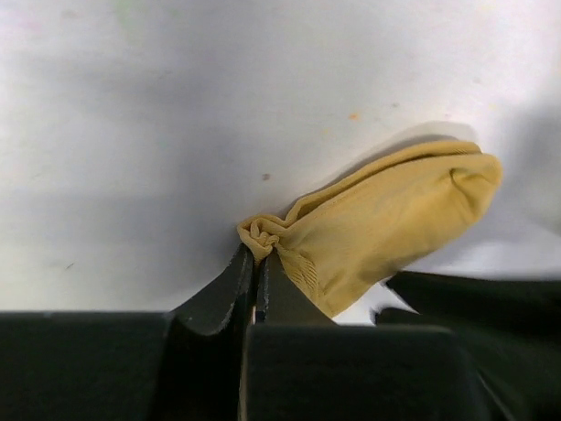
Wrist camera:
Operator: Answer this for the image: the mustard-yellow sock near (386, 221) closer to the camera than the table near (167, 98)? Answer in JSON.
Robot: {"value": false}
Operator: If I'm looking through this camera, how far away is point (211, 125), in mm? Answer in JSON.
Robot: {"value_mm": 119}
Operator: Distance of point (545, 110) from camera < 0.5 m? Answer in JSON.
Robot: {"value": true}
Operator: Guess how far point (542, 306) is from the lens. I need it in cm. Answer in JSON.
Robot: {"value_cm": 15.3}
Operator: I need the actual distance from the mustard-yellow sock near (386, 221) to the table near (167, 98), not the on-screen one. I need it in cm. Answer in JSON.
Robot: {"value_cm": 11.6}
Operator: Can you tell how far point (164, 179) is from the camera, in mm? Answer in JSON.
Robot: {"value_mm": 120}
